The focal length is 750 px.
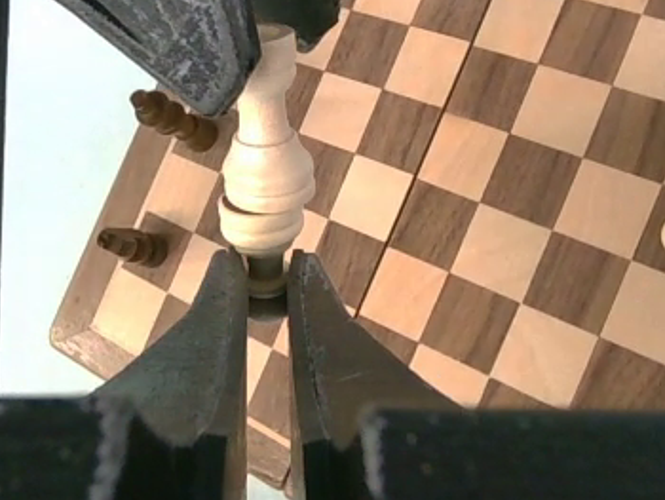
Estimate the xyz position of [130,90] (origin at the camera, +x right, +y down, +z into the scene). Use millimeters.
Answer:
(-111, -88, 397)

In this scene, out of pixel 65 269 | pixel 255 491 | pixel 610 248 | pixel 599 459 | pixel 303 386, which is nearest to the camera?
pixel 599 459

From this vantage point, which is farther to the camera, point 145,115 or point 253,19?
point 145,115

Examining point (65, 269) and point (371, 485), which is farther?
point (65, 269)

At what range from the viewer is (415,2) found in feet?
1.051

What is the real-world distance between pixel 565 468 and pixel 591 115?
0.916 ft

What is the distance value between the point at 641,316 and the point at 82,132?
11.59 inches

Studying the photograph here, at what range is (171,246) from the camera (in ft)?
1.141

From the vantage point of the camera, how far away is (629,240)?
282 mm

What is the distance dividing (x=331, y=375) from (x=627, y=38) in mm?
252

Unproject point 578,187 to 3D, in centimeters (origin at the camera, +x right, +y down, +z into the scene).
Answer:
(9.4, -2.4, 29.0)

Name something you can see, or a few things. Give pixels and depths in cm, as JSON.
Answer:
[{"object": "board", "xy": [555, 86], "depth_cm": 29.7}]

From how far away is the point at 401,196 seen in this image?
0.312 meters

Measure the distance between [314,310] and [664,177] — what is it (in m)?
0.215

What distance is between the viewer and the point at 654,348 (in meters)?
0.276

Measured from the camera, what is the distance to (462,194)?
304mm

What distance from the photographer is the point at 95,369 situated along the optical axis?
0.354 meters

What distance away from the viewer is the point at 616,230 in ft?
0.933
